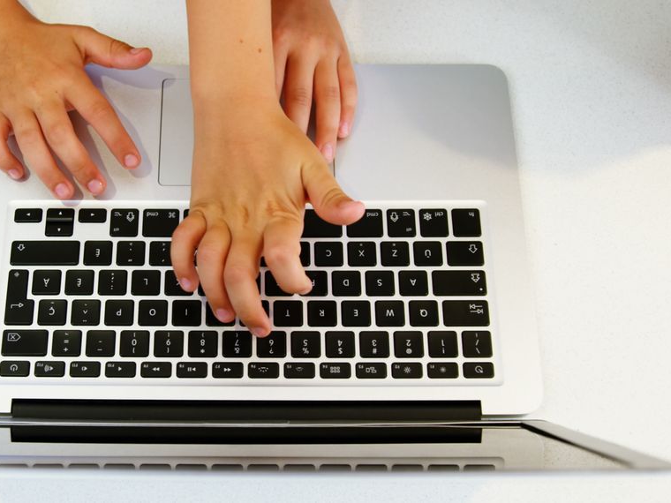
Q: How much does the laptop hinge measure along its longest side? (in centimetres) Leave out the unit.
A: 24.5
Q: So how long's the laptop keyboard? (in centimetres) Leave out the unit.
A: 26.1
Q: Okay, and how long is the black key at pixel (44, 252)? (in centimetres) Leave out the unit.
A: 3.8
